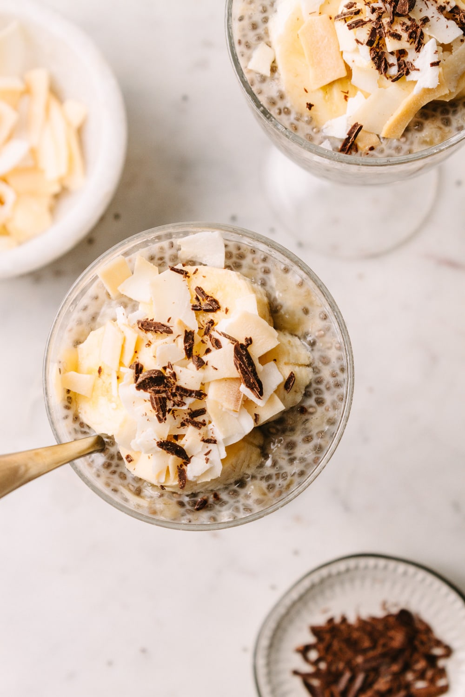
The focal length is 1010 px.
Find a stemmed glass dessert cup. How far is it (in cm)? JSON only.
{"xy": [282, 436], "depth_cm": 31.4}
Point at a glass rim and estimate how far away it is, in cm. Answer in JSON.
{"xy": [239, 234], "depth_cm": 31.8}
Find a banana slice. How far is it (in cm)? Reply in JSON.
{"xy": [102, 390], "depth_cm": 30.1}
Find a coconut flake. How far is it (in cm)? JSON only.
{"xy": [172, 299], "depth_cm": 29.0}
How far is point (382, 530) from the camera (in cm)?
38.9
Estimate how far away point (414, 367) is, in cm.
38.5
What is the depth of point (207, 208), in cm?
38.6
